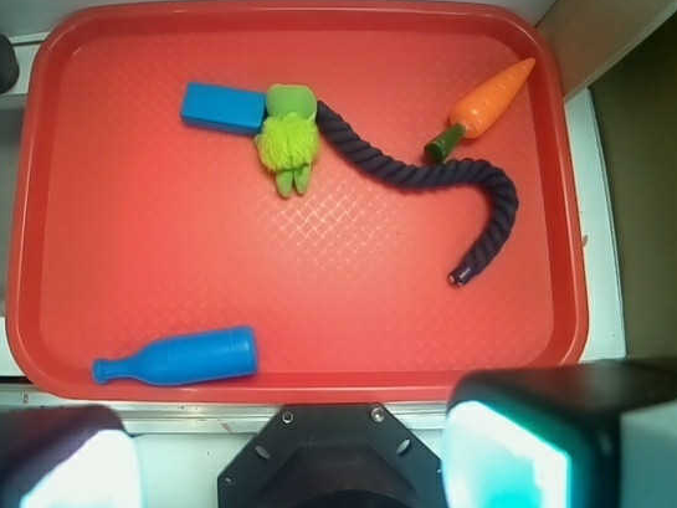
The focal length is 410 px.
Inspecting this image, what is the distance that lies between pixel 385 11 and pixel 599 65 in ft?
0.52

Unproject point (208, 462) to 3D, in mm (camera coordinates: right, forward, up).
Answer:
(-91, 273, -147)

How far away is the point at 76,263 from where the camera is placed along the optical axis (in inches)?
10.90

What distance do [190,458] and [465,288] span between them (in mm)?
233

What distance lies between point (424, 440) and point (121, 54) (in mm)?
373

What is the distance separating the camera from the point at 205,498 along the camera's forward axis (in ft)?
0.88

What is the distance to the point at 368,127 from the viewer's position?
1.043 feet

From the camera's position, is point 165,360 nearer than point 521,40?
Yes

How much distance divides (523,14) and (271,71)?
21.5 cm

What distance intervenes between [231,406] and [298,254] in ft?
0.39

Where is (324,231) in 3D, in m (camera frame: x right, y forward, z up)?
(-0.010, 0.302, 0.016)

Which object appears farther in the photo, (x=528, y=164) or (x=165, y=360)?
(x=528, y=164)

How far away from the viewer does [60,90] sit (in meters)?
0.29

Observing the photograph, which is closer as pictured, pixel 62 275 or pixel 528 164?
pixel 62 275

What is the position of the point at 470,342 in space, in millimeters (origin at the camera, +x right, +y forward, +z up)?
(96, 305, -64)

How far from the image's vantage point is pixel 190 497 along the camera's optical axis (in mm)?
268

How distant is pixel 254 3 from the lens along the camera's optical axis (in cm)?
31.2

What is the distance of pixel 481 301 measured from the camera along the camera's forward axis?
31.0cm

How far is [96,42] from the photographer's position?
0.30 meters

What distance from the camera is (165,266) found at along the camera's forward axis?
0.934 feet

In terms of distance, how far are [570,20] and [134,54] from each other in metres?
0.34
